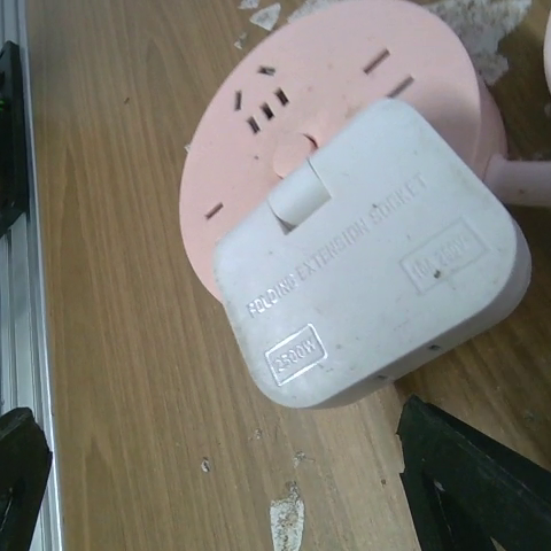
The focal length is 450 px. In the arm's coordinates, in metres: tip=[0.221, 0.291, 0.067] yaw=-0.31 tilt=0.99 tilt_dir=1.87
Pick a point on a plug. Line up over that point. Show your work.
Plug: pixel (370, 254)
Where the gripper would land: (348, 425)
Gap right in the image ≈ 0.032 m
Gap up in the image ≈ 0.035 m
Image right, in the arm's axes = (cos(yaw), sin(yaw)) = (cos(-0.31), sin(-0.31)) = (0.952, -0.305)
Image up, in the arm's axes = (-sin(yaw), cos(yaw)) = (0.305, 0.952)
Move = gap right · image right + gap up · image up = 0.032 · (0.952, -0.305) + 0.035 · (0.305, 0.952) = (0.041, 0.024) m
Goal = tip + move = (0.221, 0.291) + (0.041, 0.024) = (0.262, 0.315) m
Distance to move = √(0.041² + 0.024²) = 0.048 m
Lined up before moving (within 0.02 m)? 0.048 ≥ 0.02, so no
